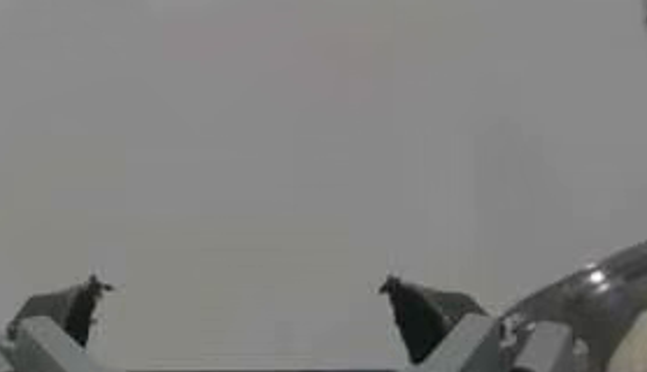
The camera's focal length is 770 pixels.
Which has the larger distance to the camera, the spot at pixel 566,308 or the spot at pixel 208,101? the spot at pixel 208,101
Work out how far the spot at pixel 201,212 is from the camera's viewpoint. ~0.661 m
Camera distance of the spot at pixel 473,156? ~0.717 m
Checking: how far is the spot at pixel 399,245 from my camera right now? ~0.696 m
Please tell me the depth of the spot at pixel 520,224 as seen from the camera. ~0.718 m
